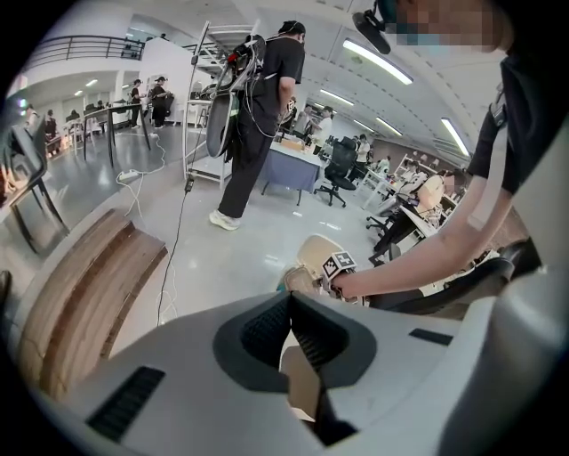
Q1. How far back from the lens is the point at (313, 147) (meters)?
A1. 1.765 m

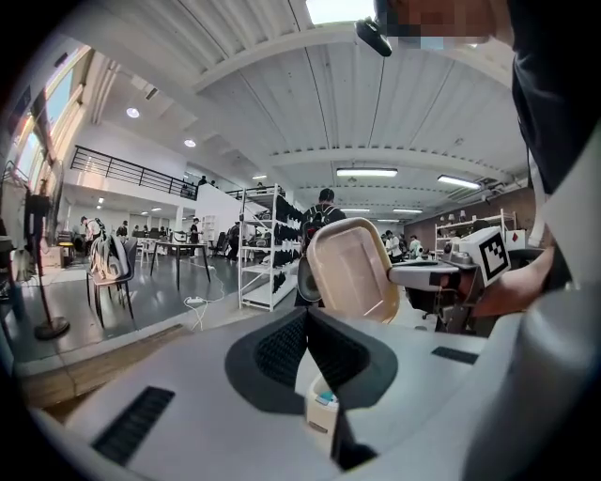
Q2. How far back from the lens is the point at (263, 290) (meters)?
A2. 2.576 m

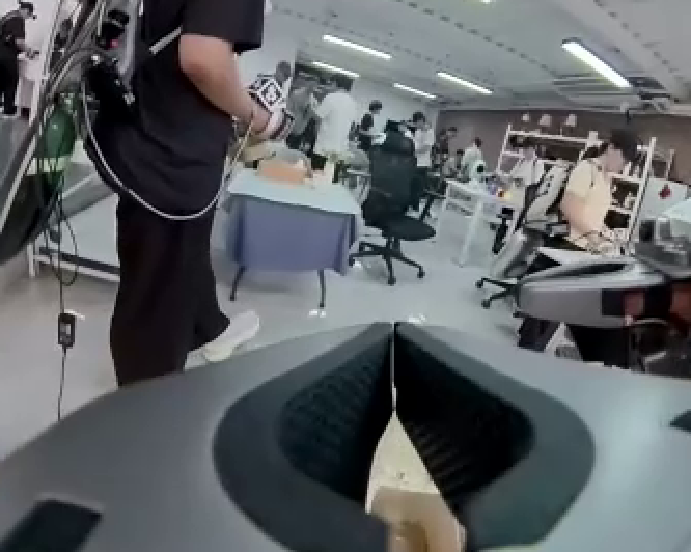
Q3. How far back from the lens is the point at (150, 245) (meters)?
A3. 0.658 m

